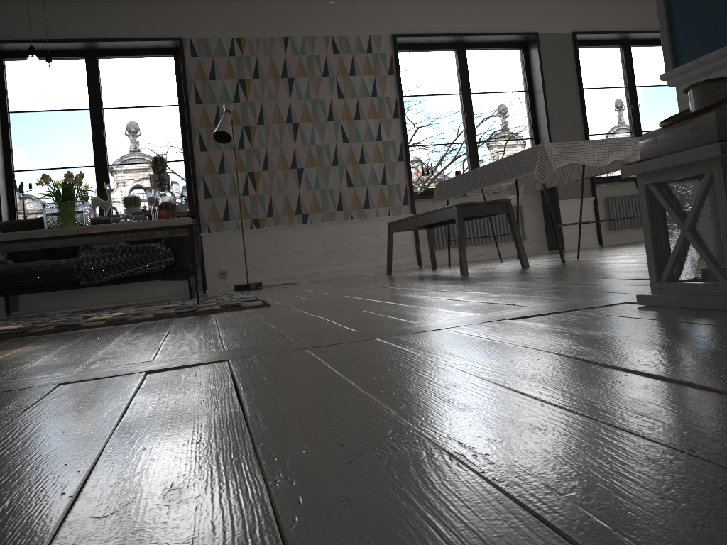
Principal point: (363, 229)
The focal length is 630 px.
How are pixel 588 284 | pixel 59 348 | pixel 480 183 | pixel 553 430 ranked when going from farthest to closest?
1. pixel 480 183
2. pixel 588 284
3. pixel 59 348
4. pixel 553 430

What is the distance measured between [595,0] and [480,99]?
34630 millimetres

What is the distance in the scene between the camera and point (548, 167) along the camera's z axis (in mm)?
3973

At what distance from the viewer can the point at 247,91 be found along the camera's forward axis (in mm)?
6599

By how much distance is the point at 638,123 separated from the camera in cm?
803

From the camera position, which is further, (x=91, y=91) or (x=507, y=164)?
(x=91, y=91)

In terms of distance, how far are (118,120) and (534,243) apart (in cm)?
3293

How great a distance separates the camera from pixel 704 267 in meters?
1.30

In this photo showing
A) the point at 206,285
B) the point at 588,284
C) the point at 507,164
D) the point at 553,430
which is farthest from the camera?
the point at 206,285

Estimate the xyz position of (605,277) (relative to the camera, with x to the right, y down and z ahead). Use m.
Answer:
(0.93, 0.19, 2.42)

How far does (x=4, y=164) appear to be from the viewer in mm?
6141

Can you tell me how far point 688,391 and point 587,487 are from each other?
30 centimetres

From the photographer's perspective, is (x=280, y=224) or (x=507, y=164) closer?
(x=507, y=164)

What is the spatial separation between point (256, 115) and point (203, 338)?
16.8ft

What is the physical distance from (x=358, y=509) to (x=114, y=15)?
680 centimetres

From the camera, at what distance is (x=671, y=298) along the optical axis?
4.38 feet

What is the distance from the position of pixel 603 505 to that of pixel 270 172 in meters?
6.34

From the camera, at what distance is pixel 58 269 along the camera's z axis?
4.48 meters

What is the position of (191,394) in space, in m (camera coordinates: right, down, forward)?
(-0.27, 0.26, 0.97)

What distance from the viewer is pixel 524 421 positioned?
2.05 ft

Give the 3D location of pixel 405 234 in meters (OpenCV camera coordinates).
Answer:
(0.47, 0.05, 6.92)

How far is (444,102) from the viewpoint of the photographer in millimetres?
40808

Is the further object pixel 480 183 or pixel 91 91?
pixel 91 91
